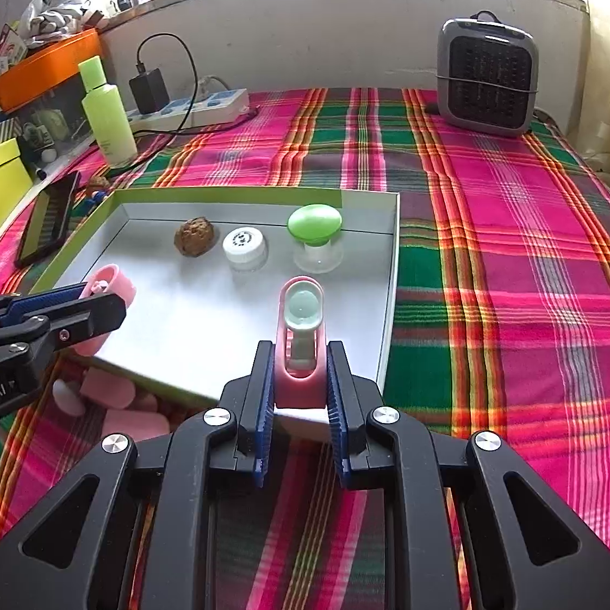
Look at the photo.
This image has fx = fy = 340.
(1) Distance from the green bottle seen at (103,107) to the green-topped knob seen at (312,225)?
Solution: 0.326 meters
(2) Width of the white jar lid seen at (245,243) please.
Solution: 0.027 meters
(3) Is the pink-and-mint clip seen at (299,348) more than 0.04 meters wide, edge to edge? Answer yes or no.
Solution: No
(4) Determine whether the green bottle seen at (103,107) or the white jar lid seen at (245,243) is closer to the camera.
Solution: The white jar lid
